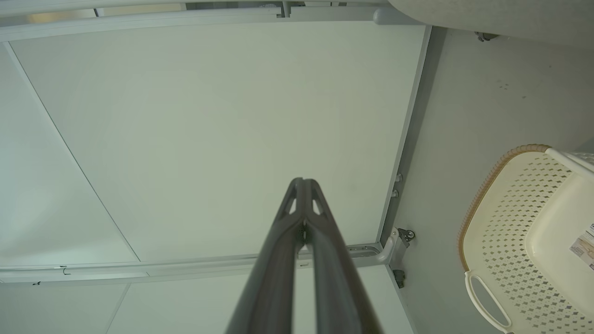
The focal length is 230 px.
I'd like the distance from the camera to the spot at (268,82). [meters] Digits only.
0.697
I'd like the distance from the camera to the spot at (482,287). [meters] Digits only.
0.418
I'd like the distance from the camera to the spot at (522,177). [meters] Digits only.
0.373
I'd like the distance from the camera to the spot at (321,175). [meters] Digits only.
0.888
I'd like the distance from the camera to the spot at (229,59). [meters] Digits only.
0.656
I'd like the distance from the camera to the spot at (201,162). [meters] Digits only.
0.823
